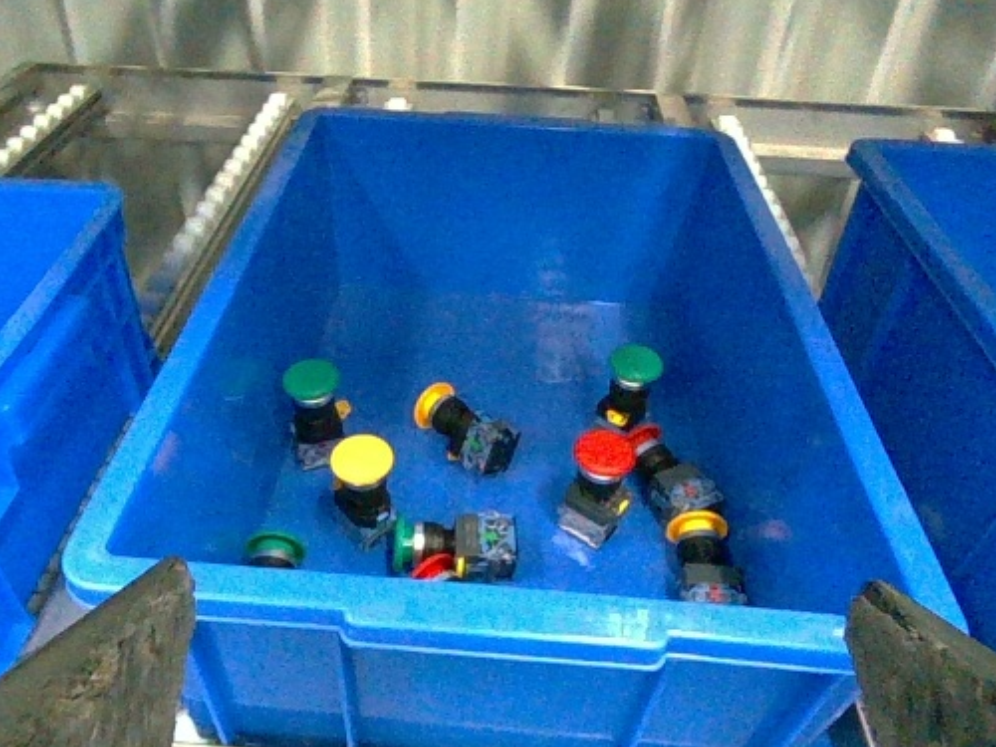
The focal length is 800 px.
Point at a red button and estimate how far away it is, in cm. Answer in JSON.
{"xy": [604, 451], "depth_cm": 51.9}
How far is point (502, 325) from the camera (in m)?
0.751
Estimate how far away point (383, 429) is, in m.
0.626
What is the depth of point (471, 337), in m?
0.734
